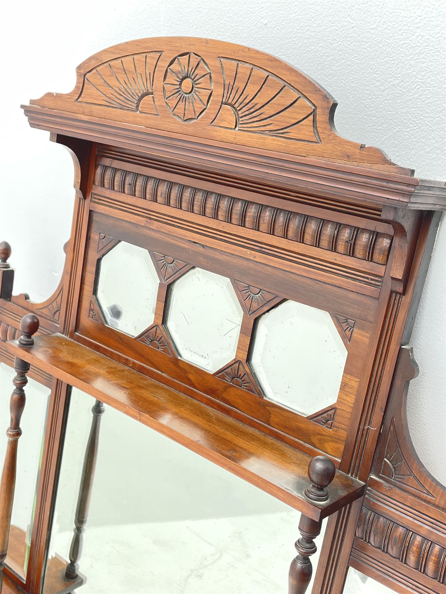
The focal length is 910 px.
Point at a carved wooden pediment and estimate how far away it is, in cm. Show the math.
Location: (212, 97)
Edges: (78, 70), (405, 171)
Apparent span = sqrt((405 - 78)^2 + (171 - 70)^2) = 342 px
Actual span ≈ 50.5 cm
Depth = focal length * actual span / apparent span = 910 * 50.5 / 342 = 134.4 cm
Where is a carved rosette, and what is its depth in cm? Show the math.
Location: (187, 86)
Edges: (185, 121), (189, 52)
Apparent span = sqrt((189 - 185)^2 + (121 - 52)^2) = 69 px
Actual span ≈ 10.5 cm
Depth = focal length * actual span / apparent span = 910 * 10.5 / 69 = 138.5 cm
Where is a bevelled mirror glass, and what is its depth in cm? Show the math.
Location: (298, 356)
Edges: (282, 303), (314, 412)
Apparent span = sqrt((314 - 282)^2 + (412 - 303)^2) = 114 px
Actual span ≈ 17.7 cm
Depth = focal length * actual span / apparent span = 910 * 17.7 / 114 = 141.3 cm
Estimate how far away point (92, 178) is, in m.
1.66
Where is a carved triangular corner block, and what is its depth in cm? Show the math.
Location: (399, 464)
Edges: (390, 424), (431, 496)
Apparent span = sqrt((431 - 390)^2 + (496 - 424)^2) = 83 px
Actual span ≈ 12.1 cm
Depth = focal length * actual span / apparent span = 910 * 12.1 / 83 = 132.7 cm
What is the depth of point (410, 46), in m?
1.31
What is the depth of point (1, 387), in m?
1.96
